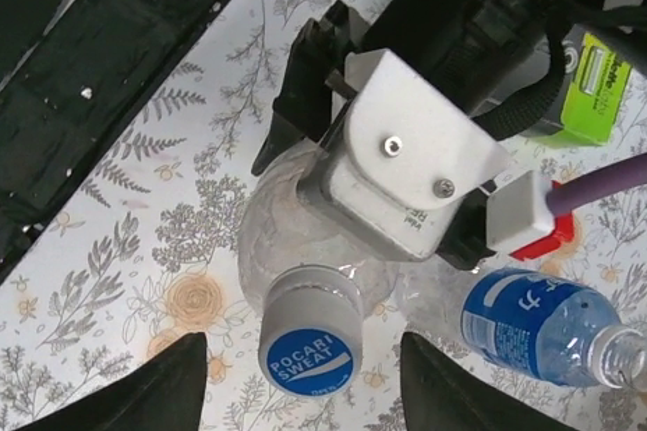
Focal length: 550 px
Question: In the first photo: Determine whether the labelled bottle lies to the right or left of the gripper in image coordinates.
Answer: Right

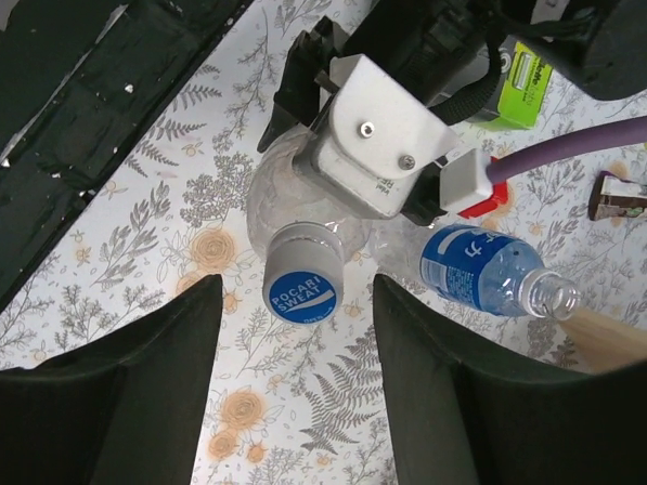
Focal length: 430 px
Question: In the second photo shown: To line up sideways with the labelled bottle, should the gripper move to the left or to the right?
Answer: Right

